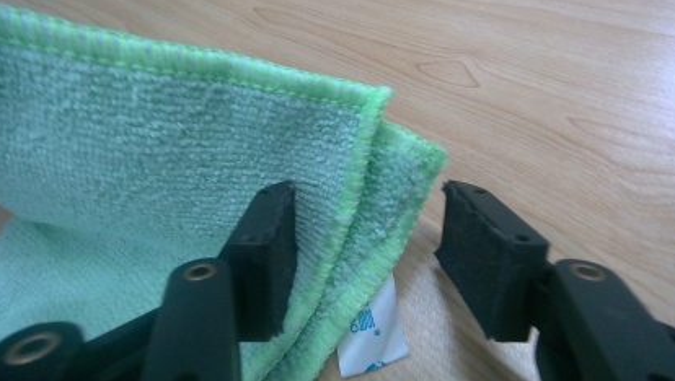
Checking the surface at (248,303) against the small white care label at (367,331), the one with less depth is the surface at (248,303).
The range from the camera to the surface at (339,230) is 0.092 metres.
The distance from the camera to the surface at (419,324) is 0.103 metres.
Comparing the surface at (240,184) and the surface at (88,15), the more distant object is the surface at (88,15).
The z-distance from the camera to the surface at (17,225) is 0.150 metres.
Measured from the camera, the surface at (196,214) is 0.103 metres away.
